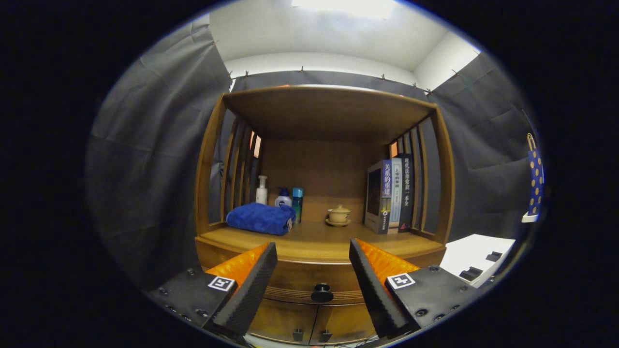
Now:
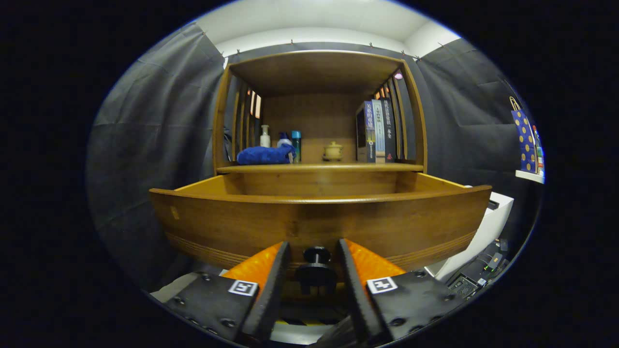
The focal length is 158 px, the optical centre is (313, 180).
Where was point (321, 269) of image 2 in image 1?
on the gripper
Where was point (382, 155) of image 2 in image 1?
[395, 226]
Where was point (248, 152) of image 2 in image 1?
[239, 215]
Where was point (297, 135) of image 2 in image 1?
[298, 193]
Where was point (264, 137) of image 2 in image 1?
[261, 191]
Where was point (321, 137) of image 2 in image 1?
[326, 195]
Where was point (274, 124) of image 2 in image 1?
[274, 175]
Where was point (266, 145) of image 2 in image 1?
[262, 200]
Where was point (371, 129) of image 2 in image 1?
[387, 197]
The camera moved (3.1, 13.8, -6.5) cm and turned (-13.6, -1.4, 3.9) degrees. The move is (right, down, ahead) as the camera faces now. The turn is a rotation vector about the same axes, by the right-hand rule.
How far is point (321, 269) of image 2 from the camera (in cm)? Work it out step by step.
Same point in image 1: it moves with the camera, so can't triangulate
Depth ≈ 11.3 cm
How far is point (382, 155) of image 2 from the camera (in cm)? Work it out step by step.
Same point in image 1: (395, 226)
Lens distortion: too large to triangulate
Depth ≈ 53.2 cm
